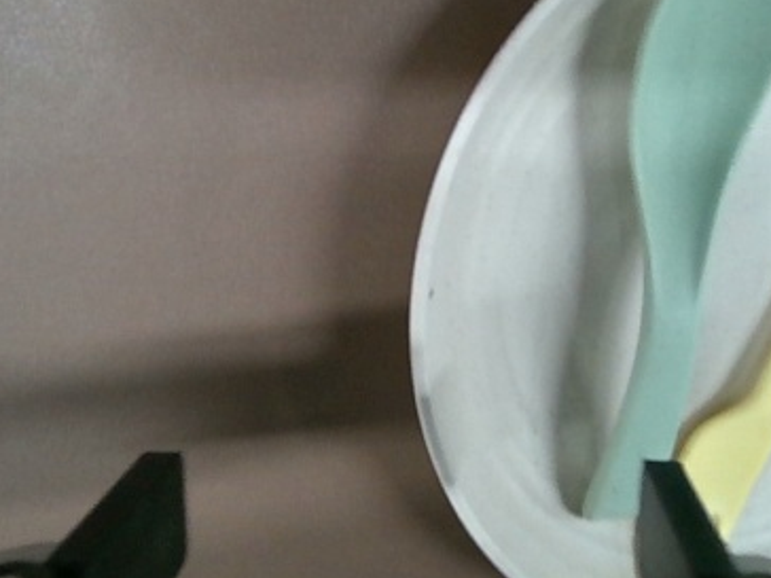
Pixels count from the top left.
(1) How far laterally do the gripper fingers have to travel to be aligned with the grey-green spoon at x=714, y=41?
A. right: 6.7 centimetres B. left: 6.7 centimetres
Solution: A.
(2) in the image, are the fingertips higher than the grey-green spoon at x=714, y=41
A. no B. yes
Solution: A.
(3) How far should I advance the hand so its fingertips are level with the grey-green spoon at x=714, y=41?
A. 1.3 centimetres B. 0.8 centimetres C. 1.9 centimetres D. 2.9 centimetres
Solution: D.
